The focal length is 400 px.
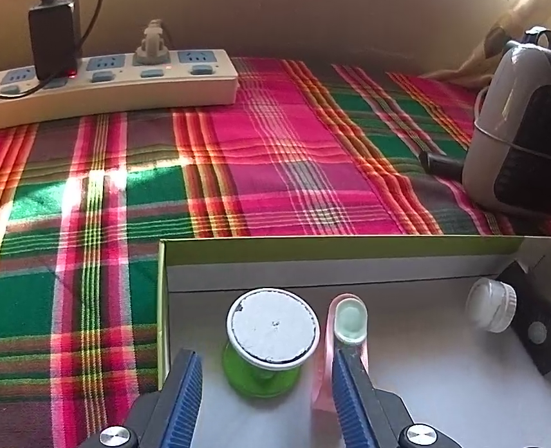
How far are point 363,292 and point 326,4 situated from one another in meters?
0.39

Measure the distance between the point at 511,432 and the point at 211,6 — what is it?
1.577ft

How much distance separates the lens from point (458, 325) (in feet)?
0.63

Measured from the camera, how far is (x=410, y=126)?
0.36 m

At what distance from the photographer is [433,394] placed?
0.16 meters

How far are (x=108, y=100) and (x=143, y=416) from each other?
0.897 ft

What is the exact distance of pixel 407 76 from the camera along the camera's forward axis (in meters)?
0.48

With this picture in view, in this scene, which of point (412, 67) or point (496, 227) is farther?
point (412, 67)

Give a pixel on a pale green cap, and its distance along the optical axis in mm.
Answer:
(347, 330), 154 mm

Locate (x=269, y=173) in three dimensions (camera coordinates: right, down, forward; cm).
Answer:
(-0.4, -3.3, 26.0)

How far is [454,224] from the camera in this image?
259 mm

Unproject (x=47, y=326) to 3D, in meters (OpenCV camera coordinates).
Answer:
(-0.104, 0.045, 0.156)

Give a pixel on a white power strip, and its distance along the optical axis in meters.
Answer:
(98, 85), 0.279 meters

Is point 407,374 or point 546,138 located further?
point 546,138

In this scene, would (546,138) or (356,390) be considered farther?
(546,138)

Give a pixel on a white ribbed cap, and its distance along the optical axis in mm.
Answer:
(492, 304), 178 mm

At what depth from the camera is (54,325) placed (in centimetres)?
15.7

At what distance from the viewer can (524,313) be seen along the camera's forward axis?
0.19 metres

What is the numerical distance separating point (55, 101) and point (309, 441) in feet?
0.97

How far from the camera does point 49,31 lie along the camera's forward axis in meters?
0.25
